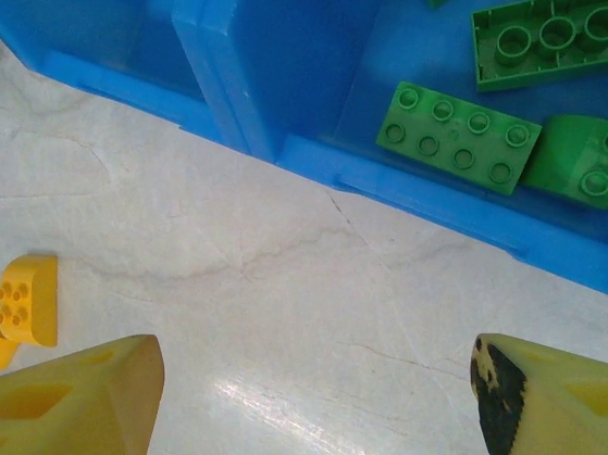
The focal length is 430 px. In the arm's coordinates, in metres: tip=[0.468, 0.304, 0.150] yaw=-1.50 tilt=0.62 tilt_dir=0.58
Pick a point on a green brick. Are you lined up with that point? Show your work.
Green brick: at (470, 140)
Where the gripper would land if it went straight down: (400, 283)
Gap right in the picture ≈ 0.036 m
Gap up in the picture ≈ 0.065 m
Picture right, in the arm's axes = (cos(yaw), sin(yaw)) = (cos(-1.50), sin(-1.50)) = (0.071, -0.997)
Picture up, in the arm's axes = (-sin(yaw), cos(yaw)) = (0.997, 0.071)
Move = gap right × picture right + gap up × picture up = 0.036 × (0.071, -0.997) + 0.065 × (0.997, 0.071) = (0.067, -0.031) m
New position = tip + move = (0.468, 0.304) + (0.067, -0.031) = (0.535, 0.273) m
Length of the move = √(0.067² + (-0.031)²) = 0.074 m
Lined up (within 0.02 m)? 0.074 ≥ 0.02, so no
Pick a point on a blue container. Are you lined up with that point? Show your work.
Blue container: at (274, 42)
Where the gripper would land if it went straight down: (400, 283)
Gap right in the picture ≈ -0.026 m
Gap up in the picture ≈ 0.089 m
Picture right, in the arm's axes = (cos(yaw), sin(yaw)) = (cos(-1.50), sin(-1.50)) = (0.071, -0.997)
Picture up, in the arm's axes = (-sin(yaw), cos(yaw)) = (0.997, 0.071)
Move = gap right × picture right + gap up × picture up = -0.026 × (0.071, -0.997) + 0.089 × (0.997, 0.071) = (0.087, 0.032) m
New position = tip + move = (0.468, 0.304) + (0.087, 0.032) = (0.555, 0.336) m
Length of the move = √(0.087² + 0.032²) = 0.093 m
Lined up (within 0.02 m)? 0.093 ≥ 0.02, so no
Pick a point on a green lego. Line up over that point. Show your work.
Green lego: at (586, 30)
Where the gripper would land if it went straight down: (400, 283)
Gap right in the picture ≈ 0.080 m
Gap up in the picture ≈ 0.104 m
Picture right, in the arm's axes = (cos(yaw), sin(yaw)) = (cos(-1.50), sin(-1.50)) = (0.071, -0.997)
Picture up, in the arm's axes = (-sin(yaw), cos(yaw)) = (0.997, 0.071)
Move = gap right × picture right + gap up × picture up = 0.080 × (0.071, -0.997) + 0.104 × (0.997, 0.071) = (0.109, -0.072) m
New position = tip + move = (0.468, 0.304) + (0.109, -0.072) = (0.577, 0.232) m
Length of the move = √(0.109² + (-0.072)²) = 0.131 m
Already lined up (within 0.02 m)? 0.131 ≥ 0.02, so no
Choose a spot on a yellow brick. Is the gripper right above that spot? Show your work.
Yellow brick: at (27, 314)
Where the gripper would land if it went straight down: (400, 283)
Gap right in the picture ≈ -0.246 m
Gap up in the picture ≈ -0.028 m
Picture right, in the arm's axes = (cos(yaw), sin(yaw)) = (cos(-1.50), sin(-1.50)) = (0.071, -0.997)
Picture up, in the arm's axes = (-sin(yaw), cos(yaw)) = (0.997, 0.071)
Move = gap right × picture right + gap up × picture up = -0.246 × (0.071, -0.997) + (-0.028) × (0.997, 0.071) = (-0.045, 0.243) m
New position = tip + move = (0.468, 0.304) + (-0.045, 0.243) = (0.423, 0.547) m
Length of the move = √((-0.045)² + 0.243²) = 0.247 m
Lined up (within 0.02 m)? 0.247 ≥ 0.02, so no
